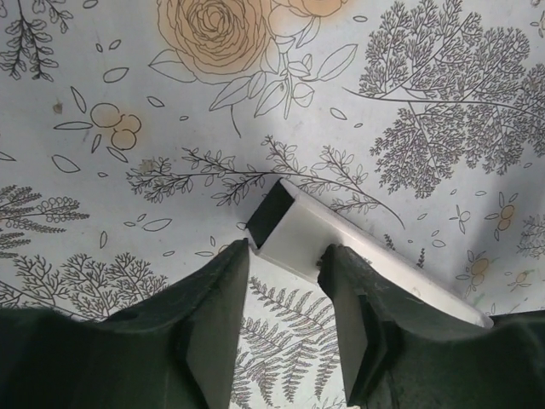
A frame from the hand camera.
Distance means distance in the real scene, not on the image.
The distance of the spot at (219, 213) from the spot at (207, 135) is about 3.3 centimetres.
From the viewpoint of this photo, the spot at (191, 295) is 9.2 centimetres away.
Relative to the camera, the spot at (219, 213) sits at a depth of 15.6 centimetres.
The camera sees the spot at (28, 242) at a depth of 14.0 centimetres.
